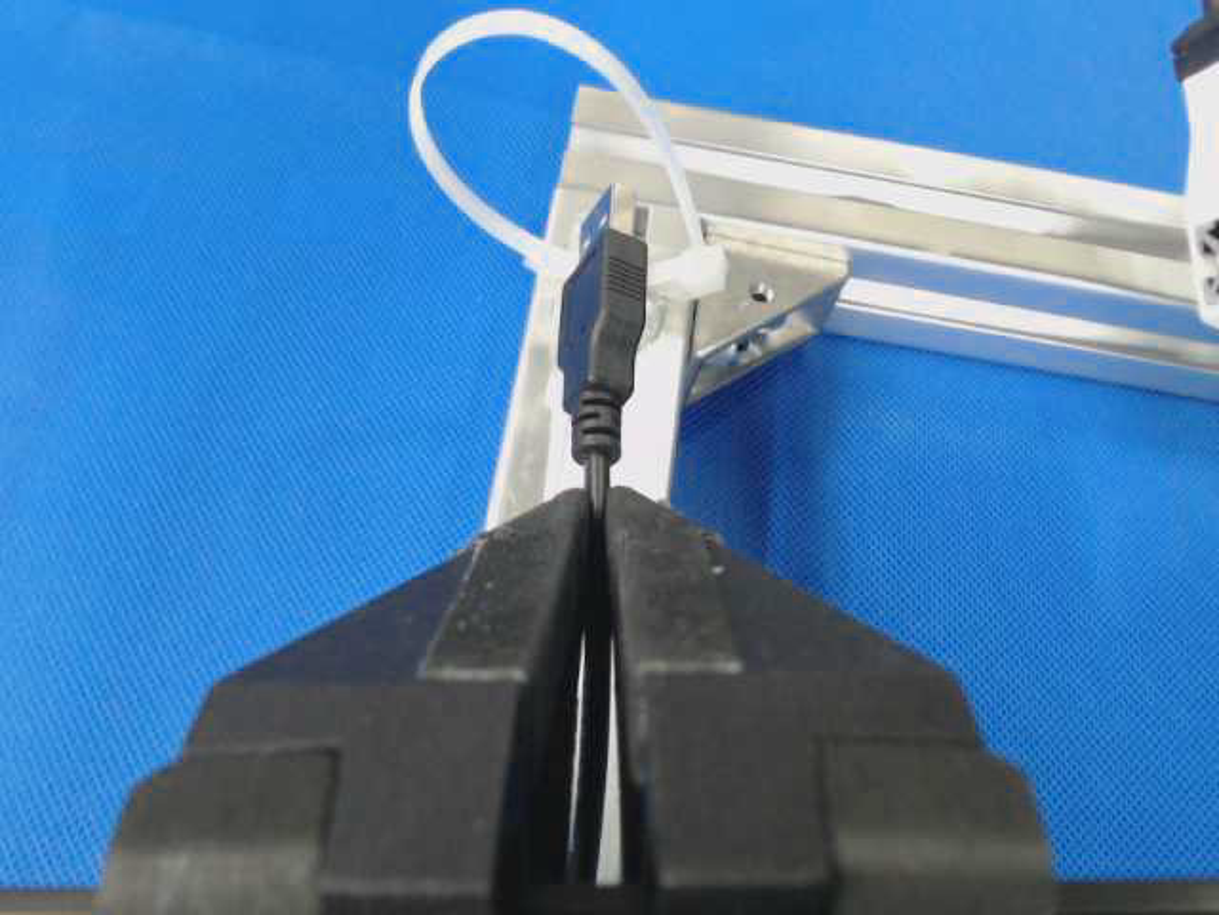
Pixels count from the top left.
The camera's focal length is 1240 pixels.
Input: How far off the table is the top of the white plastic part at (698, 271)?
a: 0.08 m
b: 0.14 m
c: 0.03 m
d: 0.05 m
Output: a: 0.08 m
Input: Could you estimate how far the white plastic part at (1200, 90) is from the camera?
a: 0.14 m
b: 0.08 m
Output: a: 0.14 m
